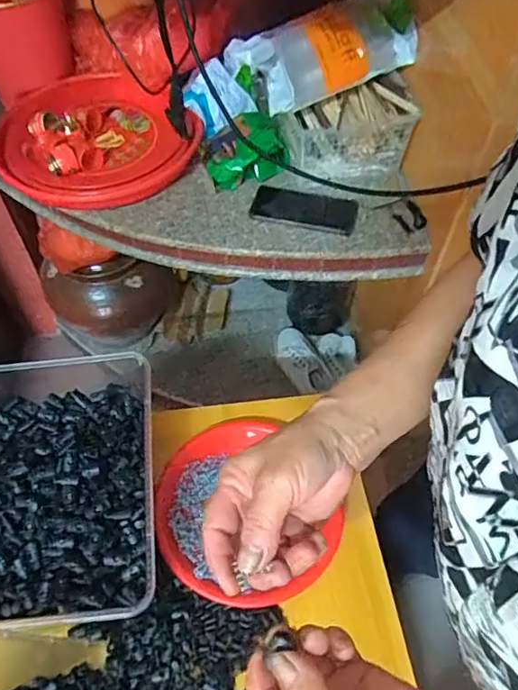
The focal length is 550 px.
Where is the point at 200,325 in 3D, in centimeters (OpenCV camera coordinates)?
(-16.1, -5.2, 149.0)

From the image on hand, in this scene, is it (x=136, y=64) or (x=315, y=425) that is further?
(x=136, y=64)

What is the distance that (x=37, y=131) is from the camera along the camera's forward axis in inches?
38.46

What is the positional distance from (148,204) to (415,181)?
0.474m

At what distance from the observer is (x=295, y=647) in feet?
1.012

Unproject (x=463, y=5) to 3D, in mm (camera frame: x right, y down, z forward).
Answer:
(270, -449, 761)

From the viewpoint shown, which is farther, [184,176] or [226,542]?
[184,176]

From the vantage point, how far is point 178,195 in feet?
3.142

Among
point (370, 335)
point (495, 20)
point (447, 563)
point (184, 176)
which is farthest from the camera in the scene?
point (370, 335)

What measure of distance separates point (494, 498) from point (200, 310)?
1.312 meters

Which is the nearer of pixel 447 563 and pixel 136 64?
pixel 447 563

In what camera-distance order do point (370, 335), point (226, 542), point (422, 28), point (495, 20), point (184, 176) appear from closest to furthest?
point (226, 542)
point (495, 20)
point (422, 28)
point (184, 176)
point (370, 335)

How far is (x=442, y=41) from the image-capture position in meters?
0.854

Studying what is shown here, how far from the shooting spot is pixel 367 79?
95.9 centimetres

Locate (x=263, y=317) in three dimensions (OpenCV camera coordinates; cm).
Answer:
(1.1, -7.6, 155.4)

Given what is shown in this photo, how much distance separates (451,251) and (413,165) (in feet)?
0.781

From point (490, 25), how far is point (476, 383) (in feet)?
2.320

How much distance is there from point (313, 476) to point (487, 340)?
0.143 metres

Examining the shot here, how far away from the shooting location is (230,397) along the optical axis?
1390 mm

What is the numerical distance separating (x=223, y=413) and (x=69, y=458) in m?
0.250

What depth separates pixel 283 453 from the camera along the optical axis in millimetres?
334

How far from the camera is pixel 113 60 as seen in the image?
113.1 centimetres

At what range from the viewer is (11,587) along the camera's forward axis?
22.03 inches
